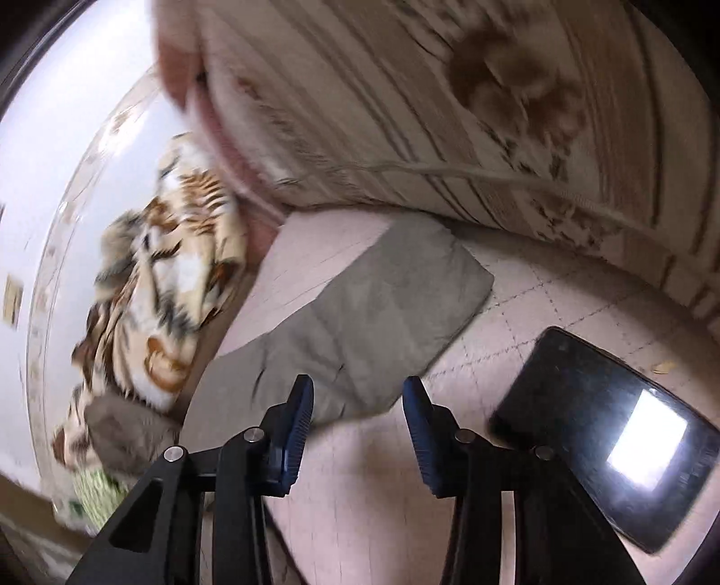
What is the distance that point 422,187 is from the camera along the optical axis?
19.8 centimetres

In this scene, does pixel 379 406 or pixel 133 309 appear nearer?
pixel 379 406

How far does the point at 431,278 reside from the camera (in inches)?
7.50

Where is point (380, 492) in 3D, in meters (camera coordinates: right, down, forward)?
(0.019, 0.135, 0.174)

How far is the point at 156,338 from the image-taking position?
448mm

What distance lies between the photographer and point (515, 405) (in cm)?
13.3

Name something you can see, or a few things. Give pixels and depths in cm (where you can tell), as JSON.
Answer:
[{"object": "black phone", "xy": [621, 432]}, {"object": "pink mattress", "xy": [383, 495], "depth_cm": 17.2}]

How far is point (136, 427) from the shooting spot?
14.04 inches

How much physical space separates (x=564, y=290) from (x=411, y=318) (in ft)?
0.360

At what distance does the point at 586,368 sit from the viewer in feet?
0.361

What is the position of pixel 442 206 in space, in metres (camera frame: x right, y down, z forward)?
(0.069, -0.082, 0.202)

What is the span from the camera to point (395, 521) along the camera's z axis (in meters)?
0.154

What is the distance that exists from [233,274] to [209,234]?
0.089m

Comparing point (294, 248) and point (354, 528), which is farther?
point (294, 248)

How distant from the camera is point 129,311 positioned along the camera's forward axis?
0.462 metres

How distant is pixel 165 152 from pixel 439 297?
2.103ft

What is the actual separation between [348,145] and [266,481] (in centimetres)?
24.1

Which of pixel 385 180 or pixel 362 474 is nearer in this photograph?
pixel 362 474
